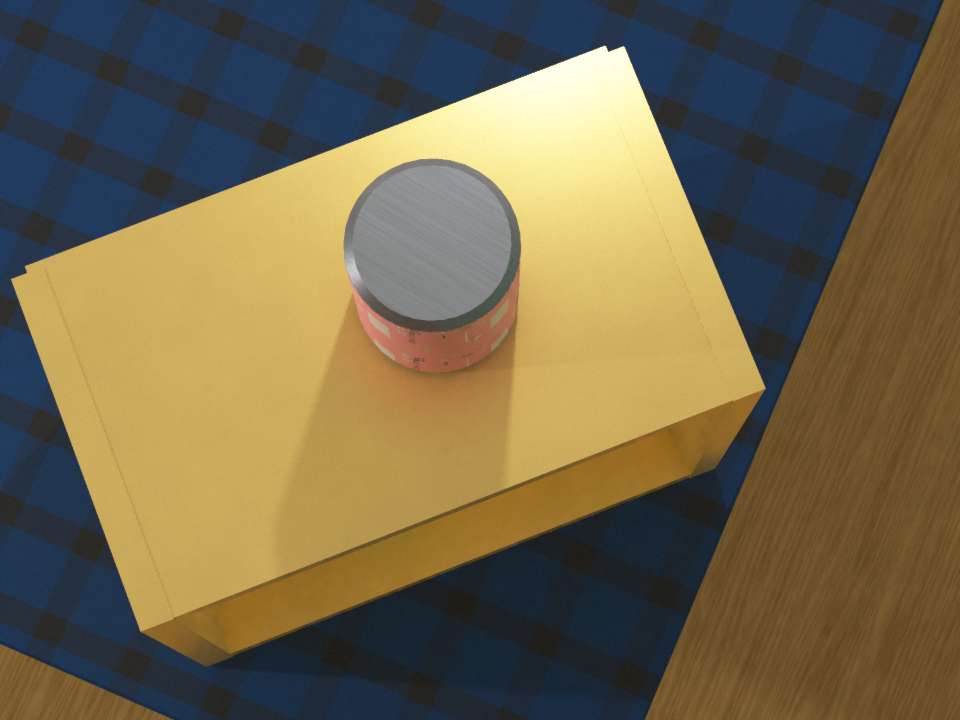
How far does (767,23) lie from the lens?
1522 millimetres

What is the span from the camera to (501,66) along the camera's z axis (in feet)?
4.983

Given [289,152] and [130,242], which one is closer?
[130,242]

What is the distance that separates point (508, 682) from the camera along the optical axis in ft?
4.788

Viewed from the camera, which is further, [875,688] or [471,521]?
[875,688]

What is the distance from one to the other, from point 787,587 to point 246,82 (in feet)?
3.131

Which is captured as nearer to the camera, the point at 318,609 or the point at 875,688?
the point at 318,609

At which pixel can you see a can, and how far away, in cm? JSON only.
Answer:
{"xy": [434, 264], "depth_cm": 110.3}

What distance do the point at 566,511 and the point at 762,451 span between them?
89.2 centimetres

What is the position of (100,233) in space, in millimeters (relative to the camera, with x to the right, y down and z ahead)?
(-214, -71, 1503)

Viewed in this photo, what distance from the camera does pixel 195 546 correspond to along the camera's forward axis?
1.194 meters

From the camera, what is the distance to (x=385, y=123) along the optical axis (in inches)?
59.58

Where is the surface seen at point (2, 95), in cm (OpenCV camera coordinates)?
(-27.2, -15.1, 151.7)

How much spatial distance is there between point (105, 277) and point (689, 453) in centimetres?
36.8

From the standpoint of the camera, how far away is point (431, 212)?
1.107 m

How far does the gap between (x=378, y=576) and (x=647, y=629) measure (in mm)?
151

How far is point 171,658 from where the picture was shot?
4.798ft

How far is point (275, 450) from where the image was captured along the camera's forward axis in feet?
3.942
